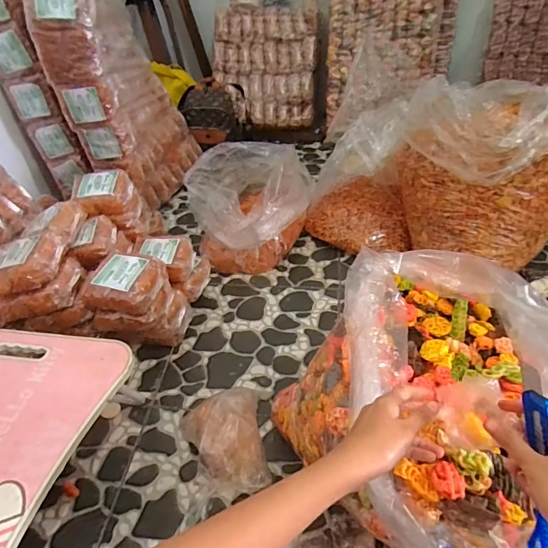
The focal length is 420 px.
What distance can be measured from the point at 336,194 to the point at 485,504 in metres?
0.950

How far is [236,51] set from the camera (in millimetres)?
1617

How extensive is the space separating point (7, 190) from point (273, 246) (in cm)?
66.2

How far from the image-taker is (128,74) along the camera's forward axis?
124.6 centimetres

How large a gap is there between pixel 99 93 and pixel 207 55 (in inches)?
36.98

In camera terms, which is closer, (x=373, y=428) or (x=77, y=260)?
(x=373, y=428)

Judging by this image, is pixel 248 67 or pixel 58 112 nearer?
pixel 58 112

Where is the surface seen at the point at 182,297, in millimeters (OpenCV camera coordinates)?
(-214, 55, 973)

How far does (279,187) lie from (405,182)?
12.89 inches

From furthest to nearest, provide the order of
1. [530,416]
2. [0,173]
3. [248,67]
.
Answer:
[248,67] > [0,173] > [530,416]

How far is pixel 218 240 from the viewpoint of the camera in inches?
45.51

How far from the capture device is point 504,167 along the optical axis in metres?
0.820

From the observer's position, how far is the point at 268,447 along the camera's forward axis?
80.7 centimetres

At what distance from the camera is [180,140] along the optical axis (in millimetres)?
1475

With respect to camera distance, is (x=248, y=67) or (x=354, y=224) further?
(x=248, y=67)

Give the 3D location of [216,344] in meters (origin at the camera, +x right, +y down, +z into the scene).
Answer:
(-0.136, 0.167, 0.991)

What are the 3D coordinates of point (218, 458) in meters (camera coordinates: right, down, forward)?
(-0.090, 0.300, 0.676)

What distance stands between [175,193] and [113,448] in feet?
3.004

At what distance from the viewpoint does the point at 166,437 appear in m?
0.814

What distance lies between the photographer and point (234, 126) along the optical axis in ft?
5.433

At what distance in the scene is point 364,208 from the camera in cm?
121.3

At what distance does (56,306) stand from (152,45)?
4.523ft

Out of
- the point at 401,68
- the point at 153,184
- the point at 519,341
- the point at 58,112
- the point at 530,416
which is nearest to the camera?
the point at 530,416
